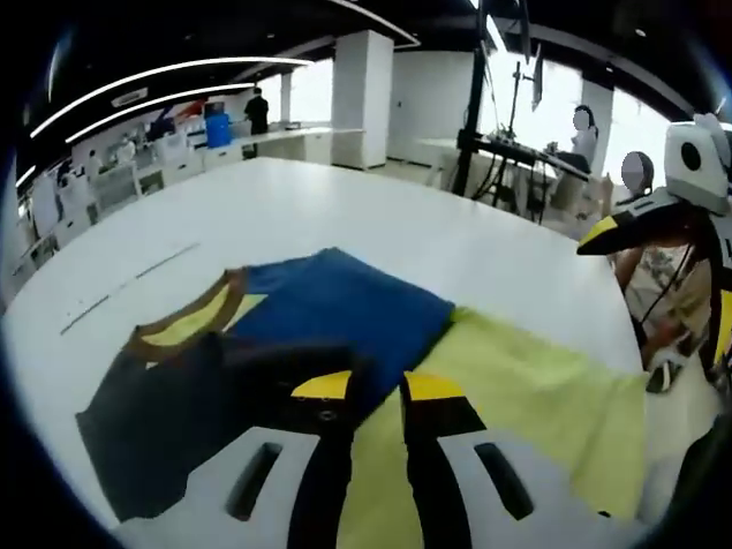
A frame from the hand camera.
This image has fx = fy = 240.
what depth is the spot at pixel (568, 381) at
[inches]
around 5.1 inches
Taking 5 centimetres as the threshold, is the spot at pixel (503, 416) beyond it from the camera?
yes
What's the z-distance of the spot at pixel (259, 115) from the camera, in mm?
around 3312 millimetres
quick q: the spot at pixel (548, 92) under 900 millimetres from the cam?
no
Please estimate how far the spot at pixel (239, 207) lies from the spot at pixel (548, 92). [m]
around 4.513 metres
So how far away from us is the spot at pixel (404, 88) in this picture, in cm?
around 368.0 centimetres
